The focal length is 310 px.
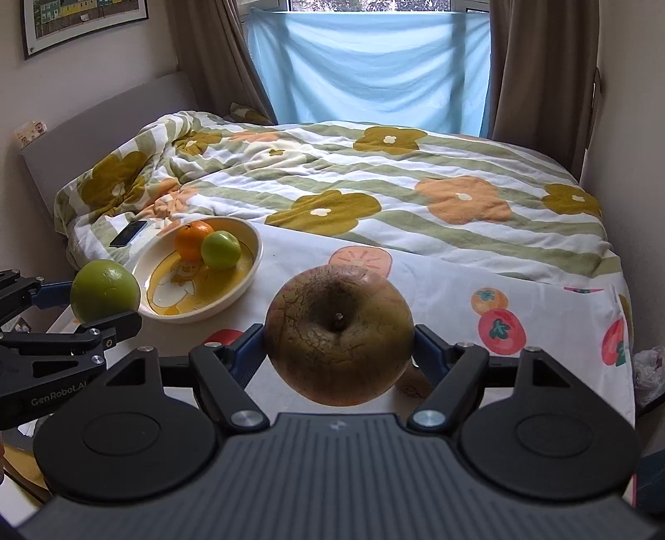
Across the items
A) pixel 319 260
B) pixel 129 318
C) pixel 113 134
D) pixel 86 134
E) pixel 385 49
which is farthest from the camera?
pixel 385 49

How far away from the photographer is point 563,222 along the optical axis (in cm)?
69.9

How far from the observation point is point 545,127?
1.103 metres

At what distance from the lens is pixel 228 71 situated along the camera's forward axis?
1.514 metres

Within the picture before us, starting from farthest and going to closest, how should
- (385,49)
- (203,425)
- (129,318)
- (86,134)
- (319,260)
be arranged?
1. (385,49)
2. (86,134)
3. (319,260)
4. (129,318)
5. (203,425)

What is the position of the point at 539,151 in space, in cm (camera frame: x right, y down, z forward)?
(96.3, -49.0, 117.6)

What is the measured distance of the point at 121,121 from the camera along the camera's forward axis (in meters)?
1.114

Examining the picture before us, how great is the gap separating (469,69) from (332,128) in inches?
29.82

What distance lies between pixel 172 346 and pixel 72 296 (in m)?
0.180

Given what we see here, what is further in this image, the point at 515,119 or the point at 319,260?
the point at 515,119

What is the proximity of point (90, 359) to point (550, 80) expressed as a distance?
62.37 inches

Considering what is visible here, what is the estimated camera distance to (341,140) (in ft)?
4.018

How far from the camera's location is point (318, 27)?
4.283 feet

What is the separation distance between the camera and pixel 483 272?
37.2 cm

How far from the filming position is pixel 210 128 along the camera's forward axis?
139.4 cm

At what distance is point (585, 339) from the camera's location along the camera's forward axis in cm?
26.8

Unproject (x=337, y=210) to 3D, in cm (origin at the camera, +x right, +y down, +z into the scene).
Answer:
(0.3, -11.7, 81.7)

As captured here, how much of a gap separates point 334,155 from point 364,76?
647mm

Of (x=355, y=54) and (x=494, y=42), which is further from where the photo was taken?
(x=355, y=54)

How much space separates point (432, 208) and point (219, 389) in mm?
801

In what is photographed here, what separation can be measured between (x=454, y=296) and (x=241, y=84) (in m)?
1.752

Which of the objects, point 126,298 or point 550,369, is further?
point 126,298

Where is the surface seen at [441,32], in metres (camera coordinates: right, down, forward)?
(0.507, -1.072, 1.145)
